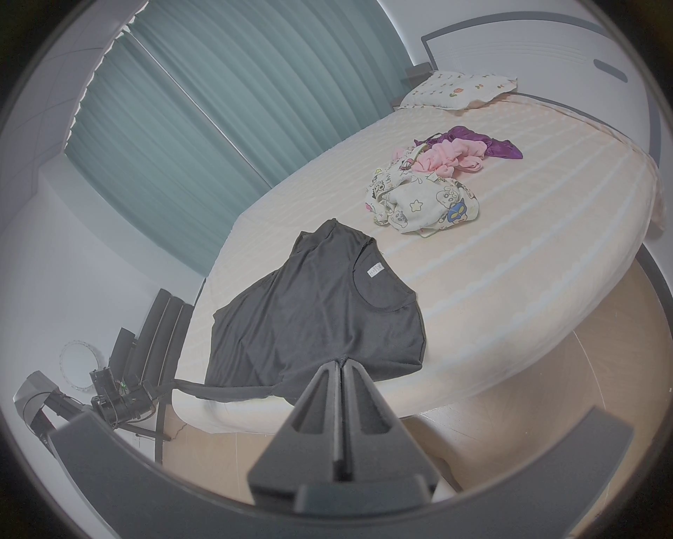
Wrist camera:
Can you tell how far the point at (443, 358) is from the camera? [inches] 8.3 in.
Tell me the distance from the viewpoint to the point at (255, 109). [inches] I'd say 43.4 in.
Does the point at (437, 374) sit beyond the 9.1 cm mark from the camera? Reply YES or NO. YES
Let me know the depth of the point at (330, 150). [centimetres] Its depth is about 114.2 cm.
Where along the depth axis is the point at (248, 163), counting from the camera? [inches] It's 55.6 in away.
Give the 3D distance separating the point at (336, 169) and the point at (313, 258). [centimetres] Looks like 57.1 cm.
